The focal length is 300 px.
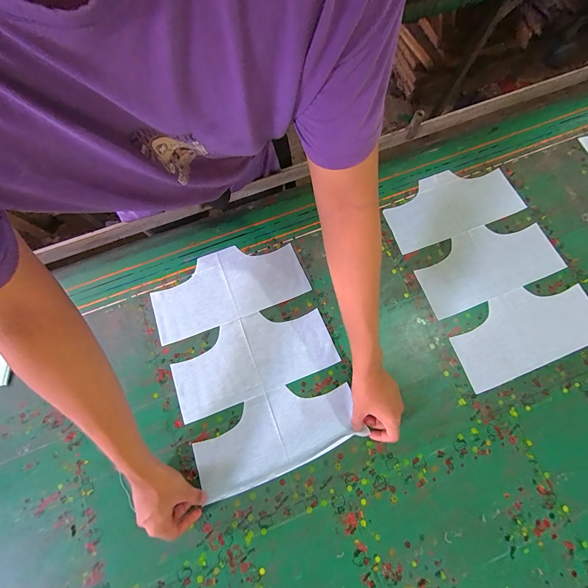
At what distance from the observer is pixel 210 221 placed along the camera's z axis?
0.673 m

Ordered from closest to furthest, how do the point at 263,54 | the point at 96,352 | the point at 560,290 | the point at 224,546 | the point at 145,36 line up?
1. the point at 145,36
2. the point at 263,54
3. the point at 96,352
4. the point at 224,546
5. the point at 560,290

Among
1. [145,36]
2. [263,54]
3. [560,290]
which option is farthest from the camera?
[560,290]

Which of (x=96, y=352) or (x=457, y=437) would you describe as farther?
(x=457, y=437)

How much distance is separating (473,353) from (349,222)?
16.05 inches

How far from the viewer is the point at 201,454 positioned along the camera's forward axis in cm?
54.3

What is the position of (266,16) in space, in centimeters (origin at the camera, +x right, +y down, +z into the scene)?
(-1.9, -18.7, 20.0)

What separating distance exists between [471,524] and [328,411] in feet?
1.016

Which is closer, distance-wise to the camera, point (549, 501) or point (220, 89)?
point (220, 89)

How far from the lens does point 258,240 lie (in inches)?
25.61

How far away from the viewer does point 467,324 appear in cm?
60.7

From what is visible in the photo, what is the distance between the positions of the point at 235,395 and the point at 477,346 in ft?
1.603

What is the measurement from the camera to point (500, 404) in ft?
1.875

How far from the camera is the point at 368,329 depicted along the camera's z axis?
0.452 meters

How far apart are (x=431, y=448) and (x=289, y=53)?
2.057 feet

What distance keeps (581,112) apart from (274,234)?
858 mm

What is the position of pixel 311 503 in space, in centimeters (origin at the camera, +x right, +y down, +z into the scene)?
(3.0, 37.2, 52.9)

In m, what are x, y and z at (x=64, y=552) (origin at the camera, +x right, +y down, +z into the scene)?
(-0.388, 0.437, 0.503)

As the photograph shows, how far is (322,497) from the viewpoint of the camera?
53.0 centimetres

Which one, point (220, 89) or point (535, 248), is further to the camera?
point (535, 248)

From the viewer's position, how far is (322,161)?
1.088 feet

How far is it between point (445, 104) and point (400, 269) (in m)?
1.700

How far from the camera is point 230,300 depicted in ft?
2.023
